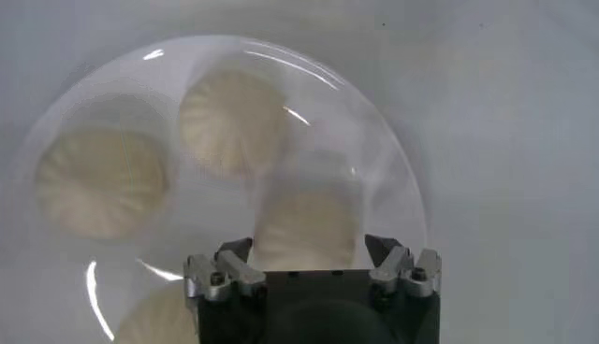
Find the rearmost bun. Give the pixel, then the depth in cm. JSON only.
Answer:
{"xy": [306, 226], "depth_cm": 25.2}

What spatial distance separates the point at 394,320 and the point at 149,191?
202mm

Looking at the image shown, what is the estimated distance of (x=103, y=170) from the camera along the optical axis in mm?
234

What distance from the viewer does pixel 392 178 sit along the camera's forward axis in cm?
25.1

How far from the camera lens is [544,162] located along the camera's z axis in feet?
0.935

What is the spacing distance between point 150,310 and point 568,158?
15.45 inches

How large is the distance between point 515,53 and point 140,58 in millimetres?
334

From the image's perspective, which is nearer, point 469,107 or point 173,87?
point 173,87

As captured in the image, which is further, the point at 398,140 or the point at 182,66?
the point at 398,140

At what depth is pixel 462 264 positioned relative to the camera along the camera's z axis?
269 mm

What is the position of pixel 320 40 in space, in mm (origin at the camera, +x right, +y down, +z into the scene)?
(17, -123, 277)

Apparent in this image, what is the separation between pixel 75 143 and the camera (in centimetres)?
23.0

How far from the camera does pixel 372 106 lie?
0.249 meters

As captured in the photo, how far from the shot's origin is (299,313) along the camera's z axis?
130 mm

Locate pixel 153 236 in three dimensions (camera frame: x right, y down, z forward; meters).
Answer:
(-0.117, 0.047, 0.244)

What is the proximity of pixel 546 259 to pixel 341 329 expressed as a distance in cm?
26.1

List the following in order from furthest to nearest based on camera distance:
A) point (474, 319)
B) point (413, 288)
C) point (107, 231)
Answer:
point (474, 319)
point (107, 231)
point (413, 288)

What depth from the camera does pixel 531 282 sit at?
10.78 inches
